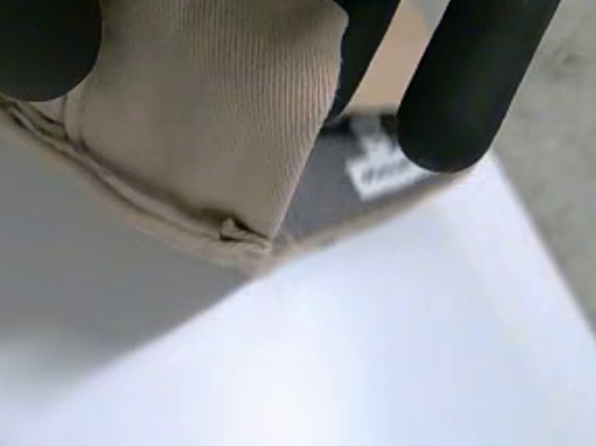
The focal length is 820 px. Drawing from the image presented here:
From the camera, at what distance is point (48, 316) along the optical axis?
20.3cm

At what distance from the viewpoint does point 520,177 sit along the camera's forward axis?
0.62 metres

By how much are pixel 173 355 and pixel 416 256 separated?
0.20 metres

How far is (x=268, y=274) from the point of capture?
28.5 cm

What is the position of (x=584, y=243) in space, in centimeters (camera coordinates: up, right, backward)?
(-1.3, 20.0, -61.2)

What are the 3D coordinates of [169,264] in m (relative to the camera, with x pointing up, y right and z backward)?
(-0.012, -0.039, -0.248)

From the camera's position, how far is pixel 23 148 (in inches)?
8.52

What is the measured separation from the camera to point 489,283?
479 mm

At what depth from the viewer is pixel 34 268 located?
0.20 meters

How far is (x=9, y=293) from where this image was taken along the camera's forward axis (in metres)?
0.20

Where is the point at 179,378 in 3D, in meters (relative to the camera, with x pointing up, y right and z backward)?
(-0.043, -0.034, -0.232)

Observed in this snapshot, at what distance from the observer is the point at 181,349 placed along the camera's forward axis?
0.24 m

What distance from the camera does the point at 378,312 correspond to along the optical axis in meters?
0.35
